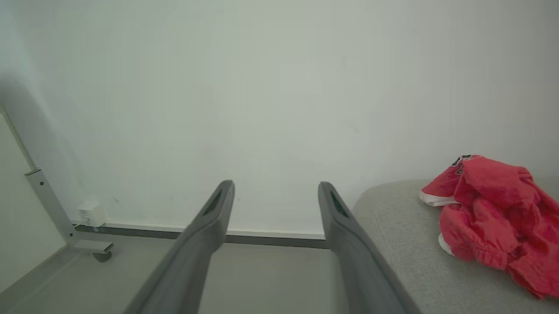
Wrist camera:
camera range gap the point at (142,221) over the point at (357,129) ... 27.6 centimetres
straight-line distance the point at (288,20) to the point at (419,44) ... 30.2 centimetres
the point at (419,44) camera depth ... 46.8 centimetres
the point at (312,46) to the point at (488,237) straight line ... 47.3 centimetres
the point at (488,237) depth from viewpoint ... 21.2 centimetres
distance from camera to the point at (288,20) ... 49.3 centimetres
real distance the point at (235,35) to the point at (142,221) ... 77.6 centimetres
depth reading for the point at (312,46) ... 50.5 centimetres
